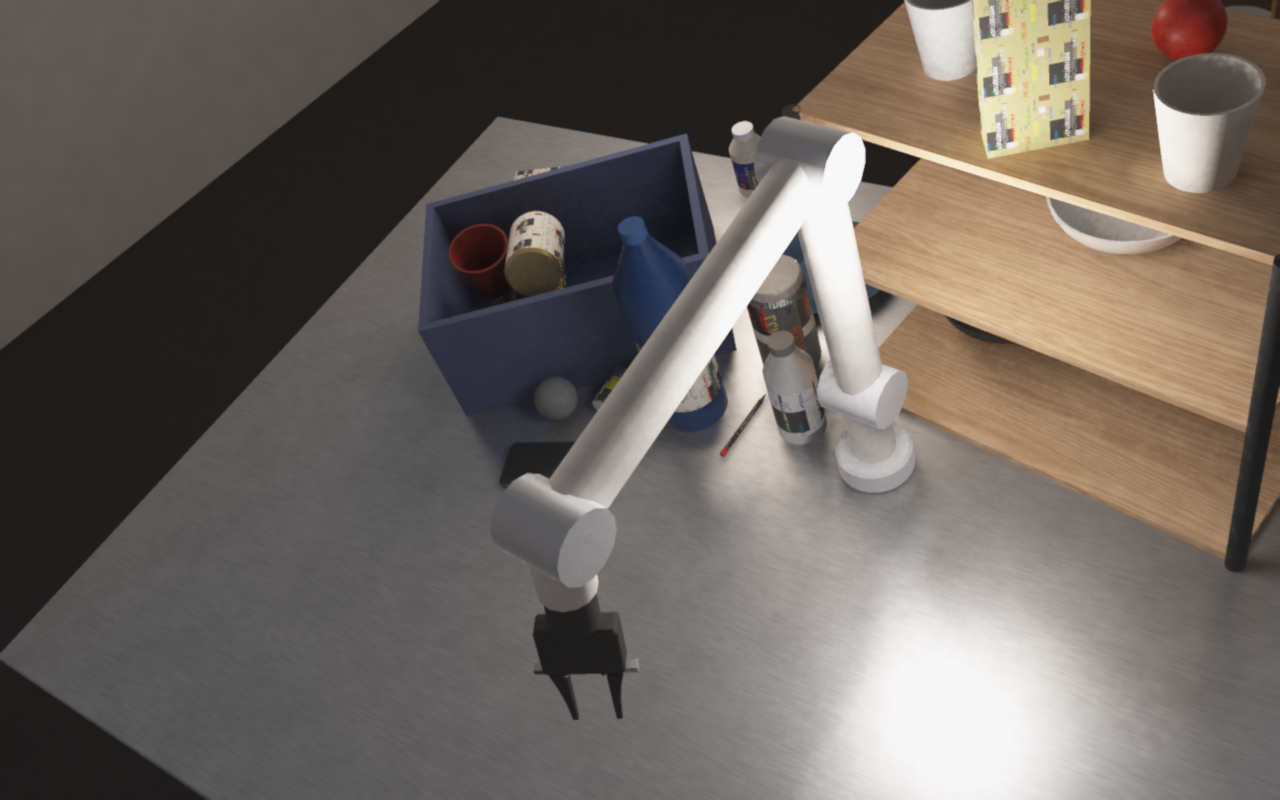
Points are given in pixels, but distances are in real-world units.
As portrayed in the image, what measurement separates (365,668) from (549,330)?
472 millimetres

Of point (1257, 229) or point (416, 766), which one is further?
point (416, 766)

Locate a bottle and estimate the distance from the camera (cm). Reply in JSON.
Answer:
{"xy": [744, 157], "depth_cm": 175.1}

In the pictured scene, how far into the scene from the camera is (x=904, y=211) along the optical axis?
4.533 feet

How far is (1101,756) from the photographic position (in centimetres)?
114.6

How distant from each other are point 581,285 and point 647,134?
2009mm

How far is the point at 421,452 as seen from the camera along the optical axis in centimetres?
164.2

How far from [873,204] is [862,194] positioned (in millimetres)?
29

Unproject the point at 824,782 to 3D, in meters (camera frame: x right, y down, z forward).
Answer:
(0.182, 0.377, 1.199)

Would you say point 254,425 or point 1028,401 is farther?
point 254,425

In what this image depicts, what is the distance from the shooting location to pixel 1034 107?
1.049 metres

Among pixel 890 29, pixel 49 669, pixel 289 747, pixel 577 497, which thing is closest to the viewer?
pixel 577 497

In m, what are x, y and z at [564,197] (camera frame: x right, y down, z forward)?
(-0.106, -0.285, 1.714)

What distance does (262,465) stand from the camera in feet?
5.600

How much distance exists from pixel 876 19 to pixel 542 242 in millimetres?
2279

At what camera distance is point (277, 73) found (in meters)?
3.911

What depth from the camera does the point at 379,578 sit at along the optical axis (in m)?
1.518

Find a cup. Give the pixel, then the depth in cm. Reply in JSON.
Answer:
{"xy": [481, 255], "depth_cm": 168.0}

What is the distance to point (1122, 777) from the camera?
1.129m
